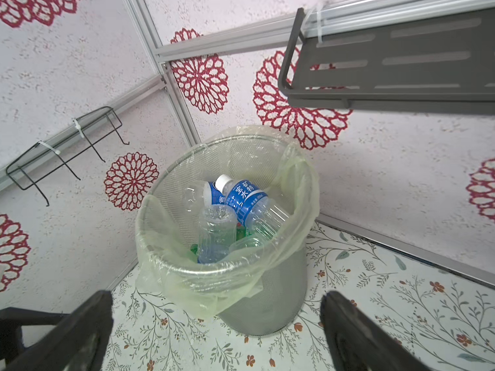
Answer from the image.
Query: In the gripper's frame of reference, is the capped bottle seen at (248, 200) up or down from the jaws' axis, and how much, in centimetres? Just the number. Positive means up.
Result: -10
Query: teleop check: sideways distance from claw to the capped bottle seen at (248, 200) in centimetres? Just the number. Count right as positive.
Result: 5
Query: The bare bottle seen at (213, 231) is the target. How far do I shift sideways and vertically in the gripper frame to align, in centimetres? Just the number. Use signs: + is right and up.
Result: -1, -13
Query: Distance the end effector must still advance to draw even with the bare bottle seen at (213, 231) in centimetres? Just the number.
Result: 21
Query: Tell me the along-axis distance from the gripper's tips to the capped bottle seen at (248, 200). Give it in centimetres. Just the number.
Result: 25
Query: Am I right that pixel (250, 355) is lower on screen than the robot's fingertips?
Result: yes
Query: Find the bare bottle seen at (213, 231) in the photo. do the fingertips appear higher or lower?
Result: lower
